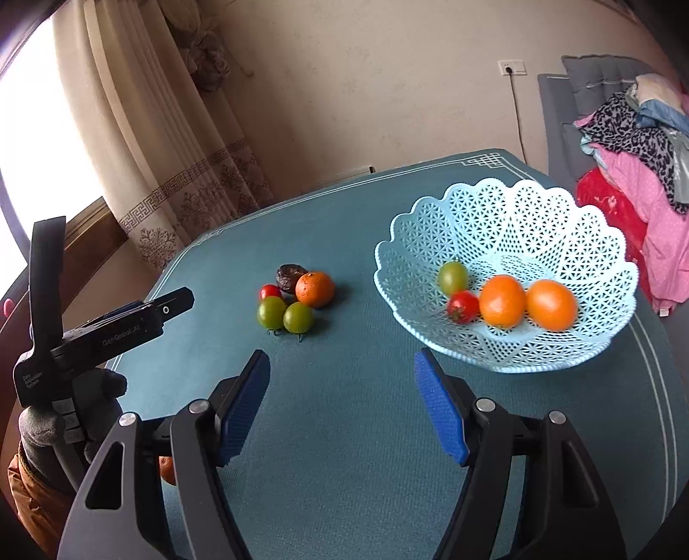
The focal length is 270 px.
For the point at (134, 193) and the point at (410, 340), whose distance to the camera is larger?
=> the point at (134, 193)
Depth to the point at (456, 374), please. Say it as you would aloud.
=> seventeen centimetres
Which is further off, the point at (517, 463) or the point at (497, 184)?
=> the point at (497, 184)
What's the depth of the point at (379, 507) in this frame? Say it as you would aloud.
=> twelve centimetres
